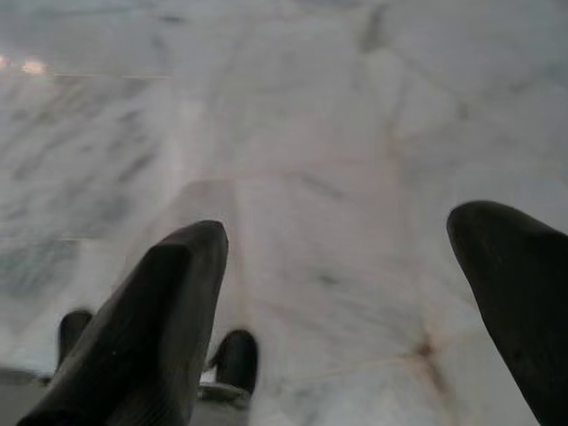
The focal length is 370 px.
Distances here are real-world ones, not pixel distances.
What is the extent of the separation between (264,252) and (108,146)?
0.373 m

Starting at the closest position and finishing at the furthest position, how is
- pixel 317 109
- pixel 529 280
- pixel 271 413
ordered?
pixel 529 280, pixel 271 413, pixel 317 109

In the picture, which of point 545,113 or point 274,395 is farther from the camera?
point 545,113

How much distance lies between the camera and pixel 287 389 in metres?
0.636

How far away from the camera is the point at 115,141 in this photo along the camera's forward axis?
0.719 meters

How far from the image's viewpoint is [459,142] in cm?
81.2

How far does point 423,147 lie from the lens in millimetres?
804

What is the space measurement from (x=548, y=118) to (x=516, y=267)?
37.76 inches

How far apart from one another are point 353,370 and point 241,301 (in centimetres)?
23.3

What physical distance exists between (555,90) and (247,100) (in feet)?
2.295

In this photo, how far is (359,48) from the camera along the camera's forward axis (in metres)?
0.819

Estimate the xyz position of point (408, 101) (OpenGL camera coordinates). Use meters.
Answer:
(0.280, 0.251, -0.812)

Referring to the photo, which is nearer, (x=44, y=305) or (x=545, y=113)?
(x=44, y=305)

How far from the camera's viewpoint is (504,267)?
7.6 cm

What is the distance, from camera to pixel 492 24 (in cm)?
82.7

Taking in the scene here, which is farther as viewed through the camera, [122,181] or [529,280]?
[122,181]

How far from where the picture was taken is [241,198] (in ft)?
2.275

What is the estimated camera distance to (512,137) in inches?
32.19

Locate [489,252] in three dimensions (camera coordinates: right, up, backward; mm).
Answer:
(46, -9, -81)

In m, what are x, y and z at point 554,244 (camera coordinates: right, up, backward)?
(0.051, -0.006, -0.068)

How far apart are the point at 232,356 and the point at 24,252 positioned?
0.423 m

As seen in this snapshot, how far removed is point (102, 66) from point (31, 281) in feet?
1.556

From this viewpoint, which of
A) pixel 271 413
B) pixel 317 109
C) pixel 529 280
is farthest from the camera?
pixel 317 109
